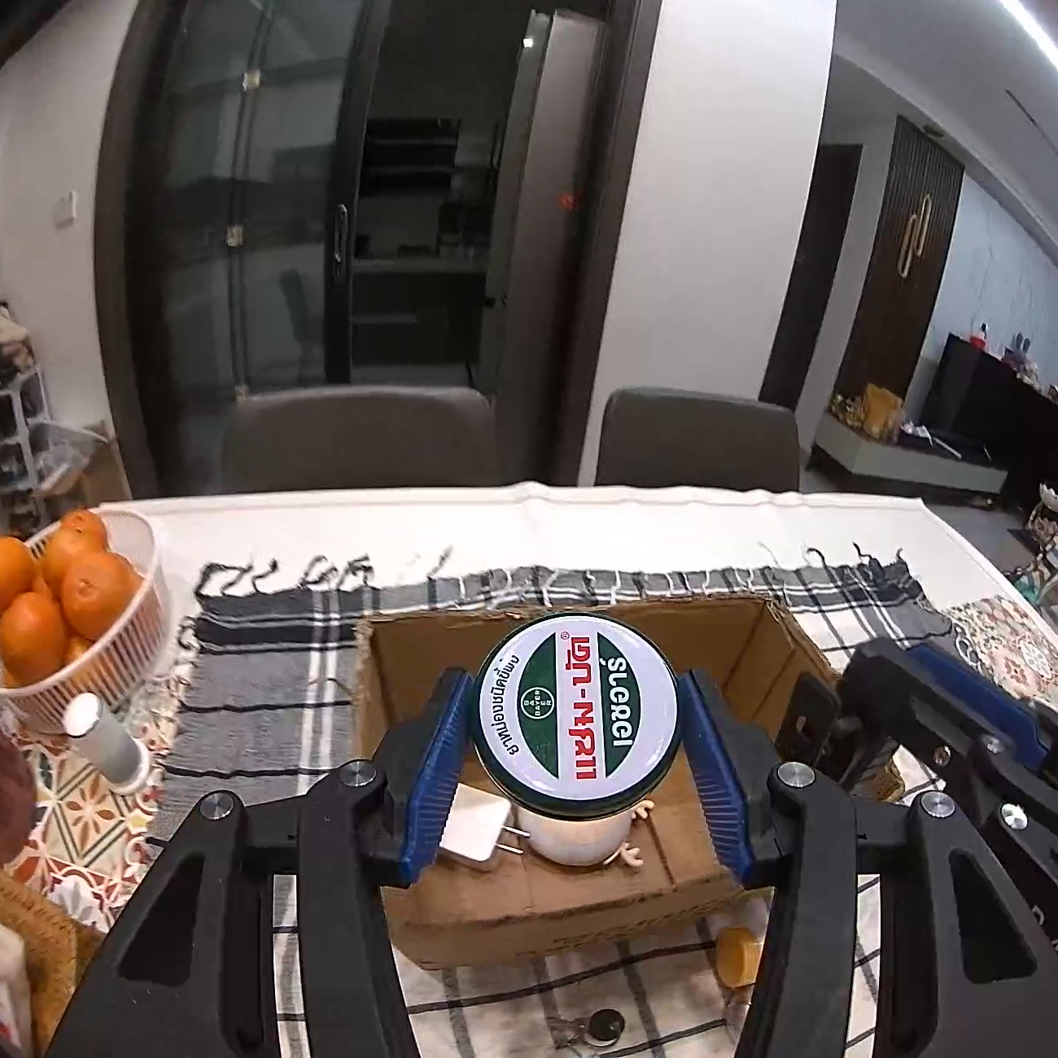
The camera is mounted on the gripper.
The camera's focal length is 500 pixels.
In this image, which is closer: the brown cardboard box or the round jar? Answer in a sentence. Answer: Of the brown cardboard box and the round jar, the camera is closer to the round jar.
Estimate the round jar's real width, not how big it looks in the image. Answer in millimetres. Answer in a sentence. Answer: The true width of the round jar is 45 millimeters.
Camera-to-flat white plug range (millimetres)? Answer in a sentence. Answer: The camera is separated from the flat white plug by 251 millimeters.
